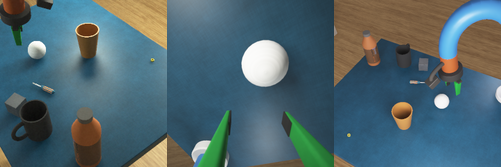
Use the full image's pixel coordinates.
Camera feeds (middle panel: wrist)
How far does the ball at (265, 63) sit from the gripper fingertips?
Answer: 5.7 cm
